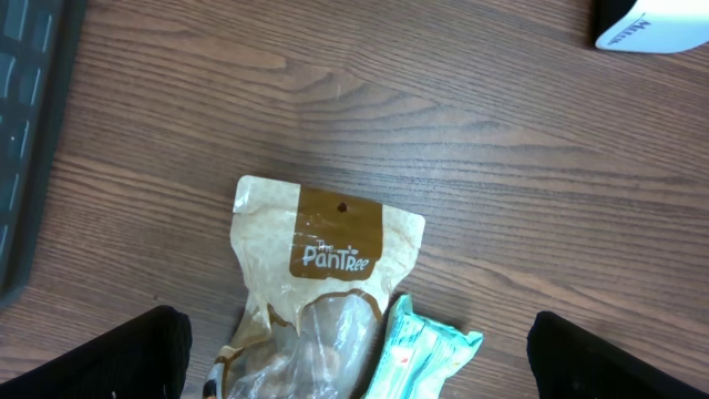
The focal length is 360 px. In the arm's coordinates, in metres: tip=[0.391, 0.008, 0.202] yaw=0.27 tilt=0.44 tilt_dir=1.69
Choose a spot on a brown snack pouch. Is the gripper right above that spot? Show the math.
Brown snack pouch: pixel (326, 245)
Spot straight below the gripper: (337, 243)
Gap right in the image ≈ -0.008 m
Gap up in the image ≈ -0.001 m
Image right, in the arm's axes = (cos(yaw), sin(yaw)) = (cos(0.27), sin(0.27)) = (0.964, 0.267)
Image up, in the arm's axes = (-sin(yaw), cos(yaw)) = (-0.267, 0.964)
Move = gap right · image right + gap up · image up = -0.008 · (0.964, 0.267) + (-0.001) · (-0.267, 0.964) = (-0.007, -0.003) m
New position = tip + move = (0.391, 0.008) + (-0.007, -0.003) = (0.384, 0.005) m
Distance to move = √((-0.007)² + (-0.003)²) = 0.008 m
Lined up (within 0.02 m)? 0.008 < 0.02, so yes
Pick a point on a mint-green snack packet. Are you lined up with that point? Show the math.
Mint-green snack packet: pixel (429, 349)
Spot straight below the gripper: (337, 243)
Gap right in the image ≈ 0.072 m
Gap up in the image ≈ -0.082 m
Image right, in the arm's axes = (cos(yaw), sin(yaw)) = (cos(0.27), sin(0.27)) = (0.964, 0.267)
Image up, in the arm's axes = (-sin(yaw), cos(yaw)) = (-0.267, 0.964)
Move = gap right · image right + gap up · image up = 0.072 · (0.964, 0.267) + (-0.082) · (-0.267, 0.964) = (0.091, -0.060) m
New position = tip + move = (0.391, 0.008) + (0.091, -0.060) = (0.482, -0.052) m
Distance to move = √(0.091² + (-0.060)²) = 0.109 m
Lined up (within 0.02 m)? 0.109 ≥ 0.02, so no
